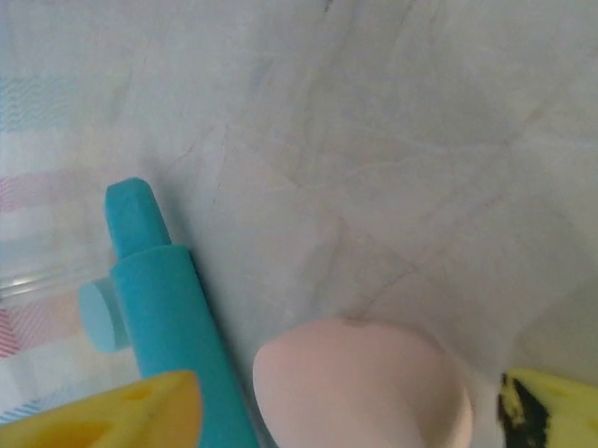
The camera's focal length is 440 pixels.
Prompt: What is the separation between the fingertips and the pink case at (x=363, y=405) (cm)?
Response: 0.4 centimetres

